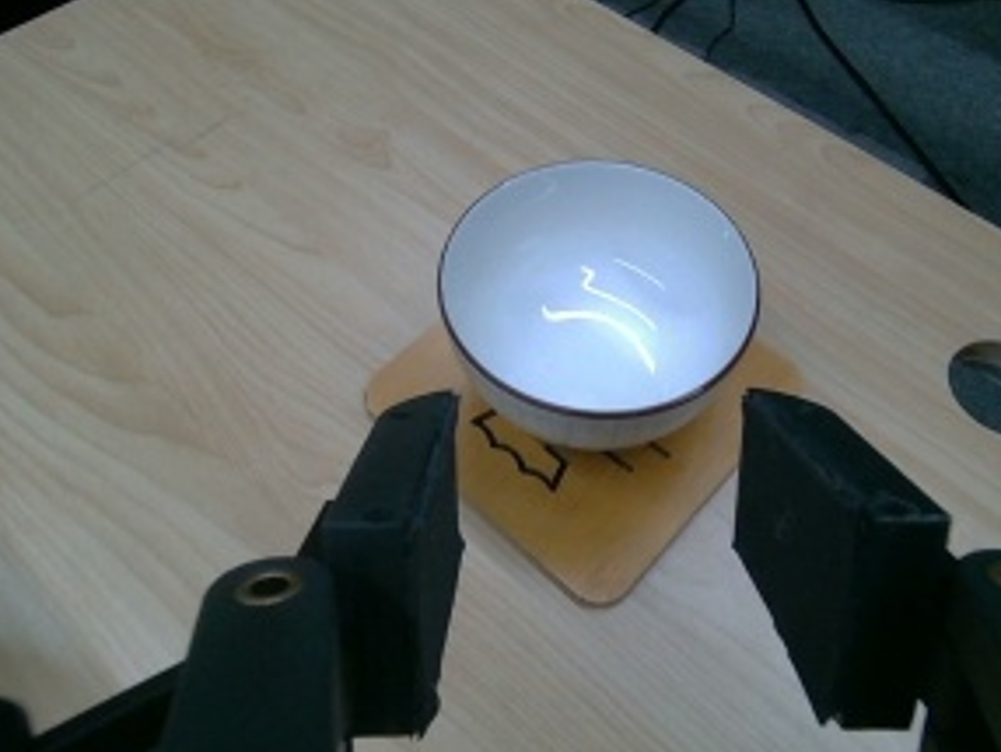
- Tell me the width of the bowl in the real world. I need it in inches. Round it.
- 4 in wide.
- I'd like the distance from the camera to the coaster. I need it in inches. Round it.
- That's 12 in.
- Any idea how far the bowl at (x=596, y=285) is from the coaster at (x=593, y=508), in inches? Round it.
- roughly 3 in
